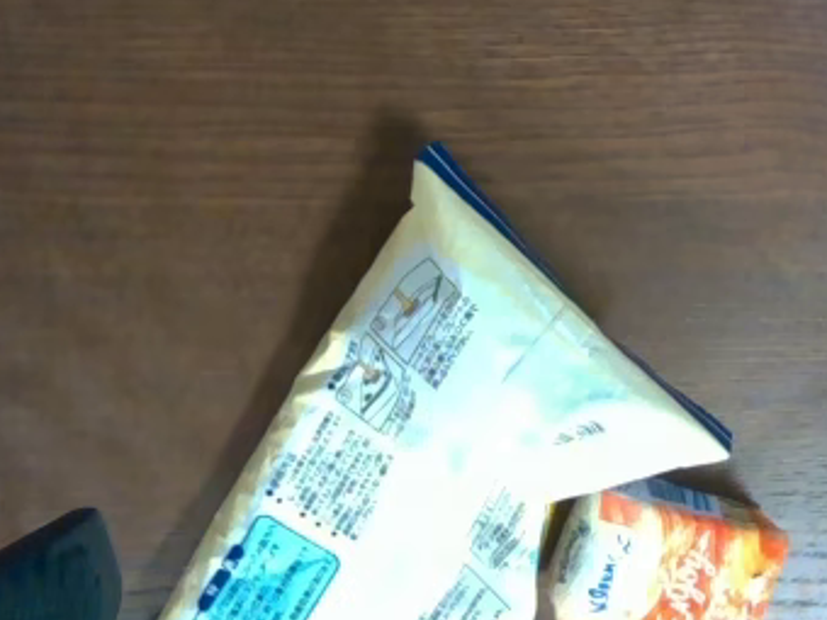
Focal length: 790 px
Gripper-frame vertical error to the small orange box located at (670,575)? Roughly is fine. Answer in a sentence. Viewed through the wrist-mounted camera, the small orange box is displaced vertically from the gripper's boresight by 15 centimeters down.
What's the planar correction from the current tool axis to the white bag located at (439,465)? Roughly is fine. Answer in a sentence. The in-plane displacement from the gripper axis to the white bag located at (439,465) amounts to 2 centimeters to the left and 10 centimeters down.
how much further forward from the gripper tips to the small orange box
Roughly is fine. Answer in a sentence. The fingertips would come level with the small orange box after a forward move of 13 centimeters.
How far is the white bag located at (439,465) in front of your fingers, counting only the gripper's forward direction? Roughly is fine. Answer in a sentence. Only counting the approach direction, the white bag is forward of the fingertip plane by 13 centimeters.
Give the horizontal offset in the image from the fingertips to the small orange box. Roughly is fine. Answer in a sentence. The off-center distance of the small orange box from the gripper centerline is 6 centimeters to the right.
